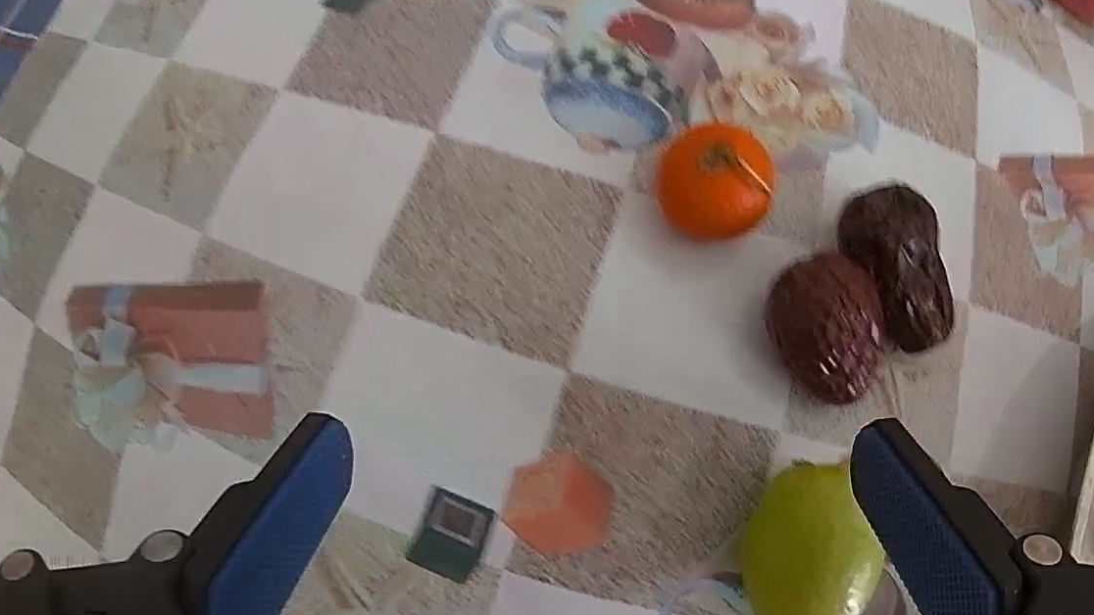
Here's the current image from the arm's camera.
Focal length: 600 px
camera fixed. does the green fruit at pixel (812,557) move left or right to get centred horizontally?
left
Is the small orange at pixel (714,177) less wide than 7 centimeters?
yep
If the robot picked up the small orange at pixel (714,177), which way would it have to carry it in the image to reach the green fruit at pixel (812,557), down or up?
down
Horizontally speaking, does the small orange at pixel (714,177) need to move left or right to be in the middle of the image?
left
